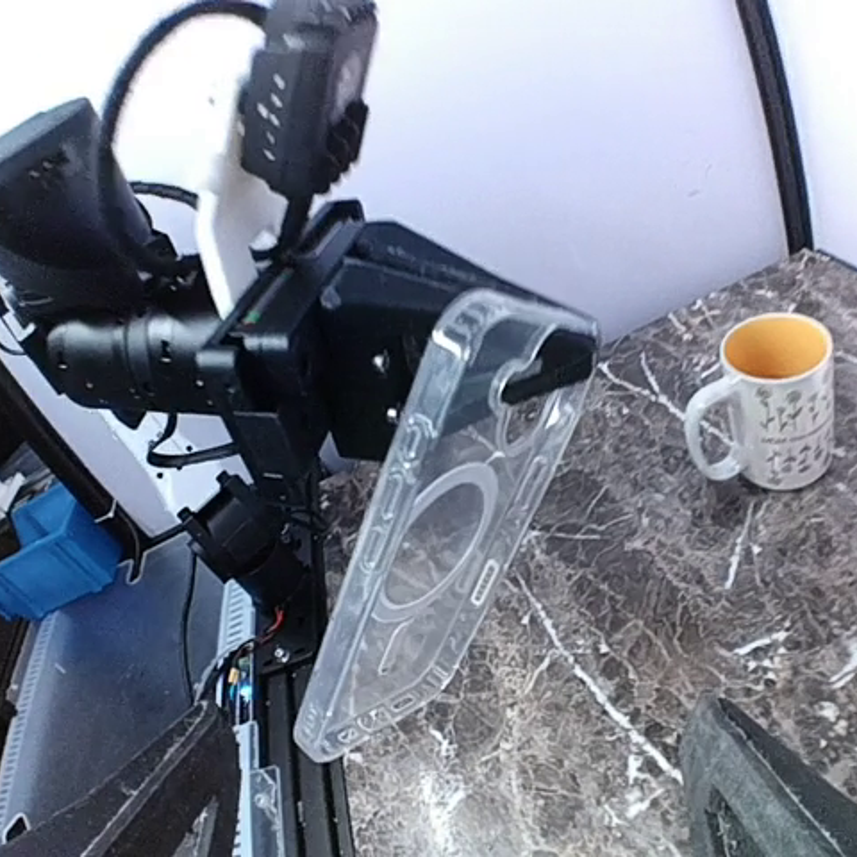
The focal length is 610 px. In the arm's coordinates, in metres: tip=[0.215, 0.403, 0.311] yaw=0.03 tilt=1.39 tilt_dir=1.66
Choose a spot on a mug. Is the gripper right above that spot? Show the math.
Mug: pixel (775, 384)
Spot straight below the gripper: below the picture
Error right in the picture: about 0.166 m
Error up in the picture: about 0.282 m
Picture right, in the arm's axes = (cos(yaw), sin(yaw)) = (cos(0.03), sin(0.03)) = (1.000, 0.030)
Picture up, in the arm's axes = (-sin(yaw), cos(yaw)) = (-0.030, 1.000)
Move = error right * picture right + error up * picture up = 0.166 * (1.000, 0.030) + 0.282 * (-0.030, 1.000) = (0.158, 0.287) m
Goal = tip + move = (0.215, 0.403) + (0.158, 0.287) = (0.373, 0.690) m
Distance to move = sqrt(0.158^2 + 0.287^2) = 0.328 m
Lined up (within 0.02 m)? 0.328 >= 0.02, so no
